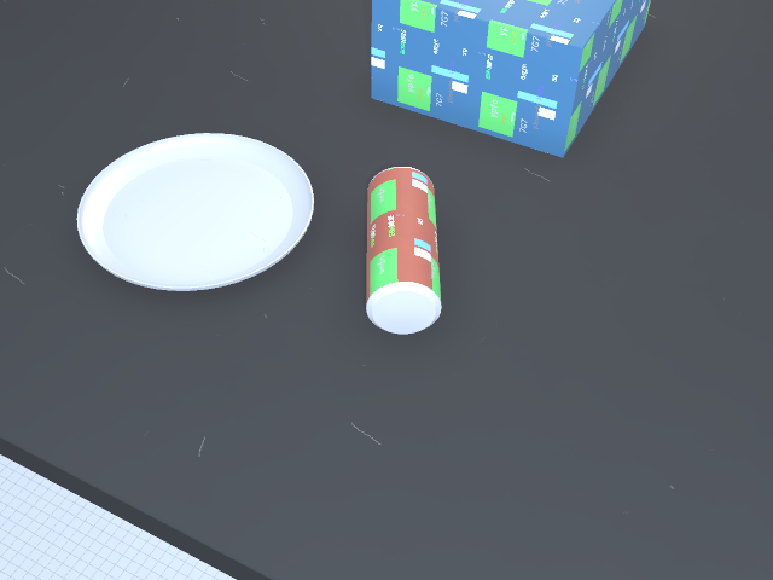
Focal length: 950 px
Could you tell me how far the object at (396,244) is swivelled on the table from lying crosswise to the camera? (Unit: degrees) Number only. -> 90
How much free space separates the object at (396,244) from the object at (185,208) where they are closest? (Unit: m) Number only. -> 0.044
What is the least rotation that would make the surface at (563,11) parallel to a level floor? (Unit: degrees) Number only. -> 0
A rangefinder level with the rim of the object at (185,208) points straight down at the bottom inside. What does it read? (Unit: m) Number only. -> 0.012
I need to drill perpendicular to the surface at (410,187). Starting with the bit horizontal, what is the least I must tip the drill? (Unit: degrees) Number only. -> 77
